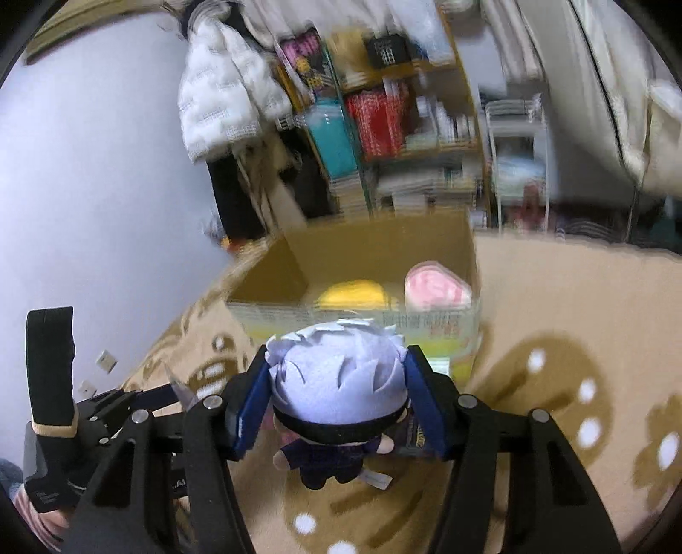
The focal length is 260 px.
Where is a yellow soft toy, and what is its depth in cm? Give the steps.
Position in the image: (355, 294)
Opposite edges: (320, 295), (388, 295)
Apparent size = 388 - 320 = 68 px
True size ≈ 8.1 cm
Depth = focal length * true size / apparent size = 260 * 8.1 / 68 = 31.0 cm
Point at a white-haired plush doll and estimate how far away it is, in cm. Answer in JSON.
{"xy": [336, 384], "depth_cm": 9.5}
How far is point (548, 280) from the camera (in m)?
0.265
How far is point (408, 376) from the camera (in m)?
0.103
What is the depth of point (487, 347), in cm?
24.0
